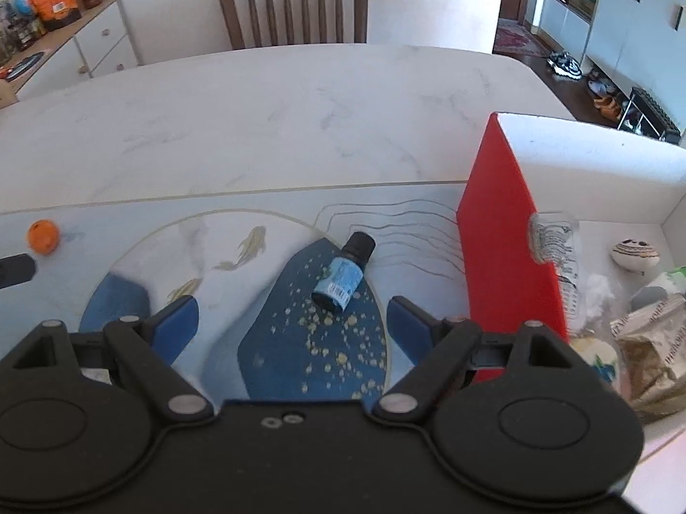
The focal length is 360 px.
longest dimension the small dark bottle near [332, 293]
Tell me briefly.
It comes to about 6.3 cm.

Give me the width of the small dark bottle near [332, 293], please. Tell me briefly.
Around 2.4 cm across.

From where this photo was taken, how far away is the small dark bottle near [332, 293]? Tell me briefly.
Maybe 23.3 cm.

